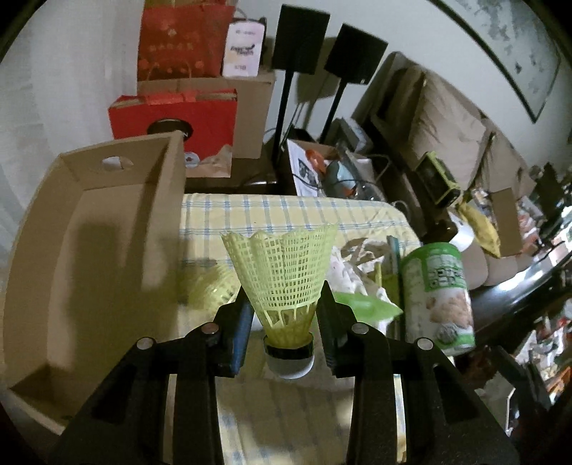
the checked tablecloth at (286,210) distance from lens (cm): 34.3
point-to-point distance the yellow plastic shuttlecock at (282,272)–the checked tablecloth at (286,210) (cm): 26.2
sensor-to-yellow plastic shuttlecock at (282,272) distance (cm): 8.5
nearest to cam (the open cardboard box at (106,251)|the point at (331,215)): open cardboard box at (106,251)
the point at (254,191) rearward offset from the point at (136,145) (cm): 39.4
